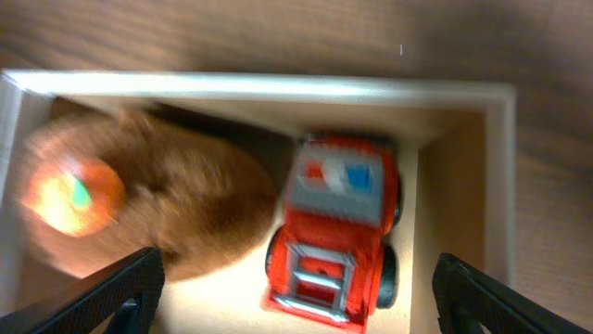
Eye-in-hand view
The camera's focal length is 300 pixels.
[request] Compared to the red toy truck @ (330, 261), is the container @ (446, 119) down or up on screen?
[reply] up
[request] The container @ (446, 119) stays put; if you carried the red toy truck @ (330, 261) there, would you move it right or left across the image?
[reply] right
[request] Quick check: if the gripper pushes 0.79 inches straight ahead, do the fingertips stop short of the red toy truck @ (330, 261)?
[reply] yes
